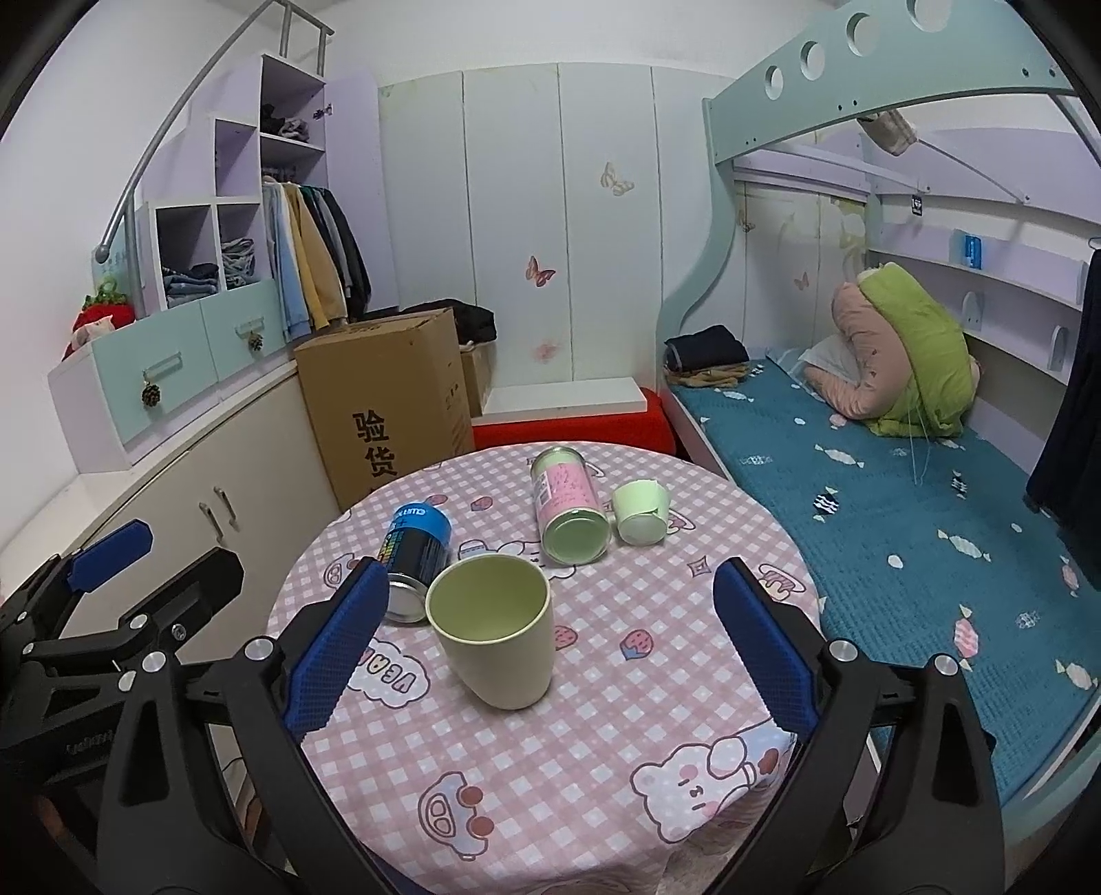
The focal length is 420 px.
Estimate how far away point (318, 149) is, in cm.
125.2
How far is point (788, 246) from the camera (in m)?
1.571
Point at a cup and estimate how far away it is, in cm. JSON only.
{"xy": [490, 617], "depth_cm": 30.1}
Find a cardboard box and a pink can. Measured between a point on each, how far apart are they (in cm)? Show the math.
Cardboard box: pixel (479, 355), depth: about 164.1 cm
Pink can: pixel (575, 529), depth: about 39.4 cm
Gap across the image: about 52.7 cm
Depth gap = 164.1 - 39.4 = 124.7 cm
Straight-line distance = sqrt(gap across the image^2 + depth gap^2) = sqrt(52.7^2 + 124.7^2) = 135.4 cm
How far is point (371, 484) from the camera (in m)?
1.289
